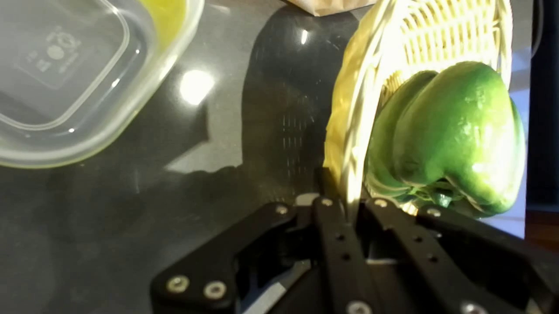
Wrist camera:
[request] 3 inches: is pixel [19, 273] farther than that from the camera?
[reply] yes
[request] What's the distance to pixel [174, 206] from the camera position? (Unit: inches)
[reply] Pixel [174, 206] sits about 7.7 inches away.
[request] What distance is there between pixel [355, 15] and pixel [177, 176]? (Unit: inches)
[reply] About 8.7 inches.
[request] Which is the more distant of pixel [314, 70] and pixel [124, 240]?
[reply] Pixel [314, 70] sits farther back.
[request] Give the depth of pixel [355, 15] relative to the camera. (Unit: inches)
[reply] Depth: 11.7 inches.
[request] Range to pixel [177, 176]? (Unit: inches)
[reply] It's 7.8 inches away.
